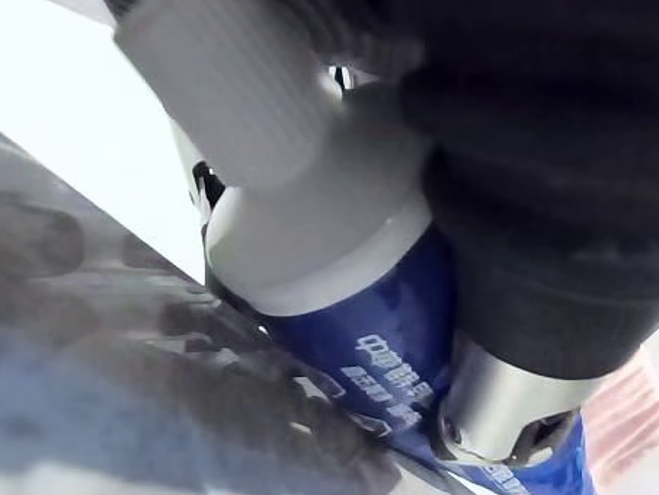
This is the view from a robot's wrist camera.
the surface at (352, 61) to the surface at (336, 370) dist - 2.1 inches
the surface at (589, 156) vs the surface at (378, 318) closest - the surface at (589, 156)
lens-to-surface at (102, 433) distance - 3.1 inches
